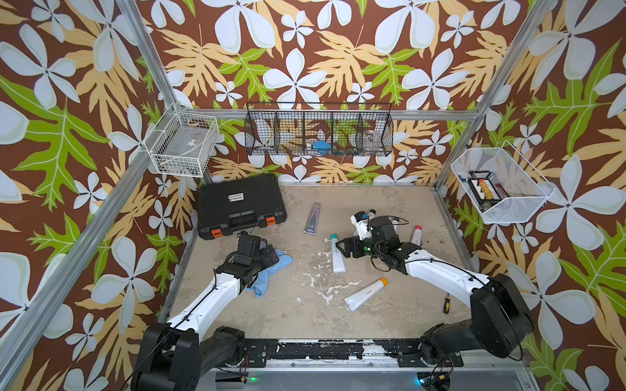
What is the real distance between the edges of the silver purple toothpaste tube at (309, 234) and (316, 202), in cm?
15.8
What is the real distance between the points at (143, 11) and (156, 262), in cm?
79.1
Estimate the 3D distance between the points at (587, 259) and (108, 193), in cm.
121.4
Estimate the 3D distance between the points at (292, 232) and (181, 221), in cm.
47.4
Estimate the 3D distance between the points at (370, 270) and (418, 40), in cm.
81.2
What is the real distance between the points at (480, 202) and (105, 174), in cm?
113.2
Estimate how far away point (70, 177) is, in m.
0.534
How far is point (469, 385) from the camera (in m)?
0.715
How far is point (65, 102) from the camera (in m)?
0.526
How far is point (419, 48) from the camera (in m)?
0.788
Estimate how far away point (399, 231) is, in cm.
105.2
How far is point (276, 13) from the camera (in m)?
0.714
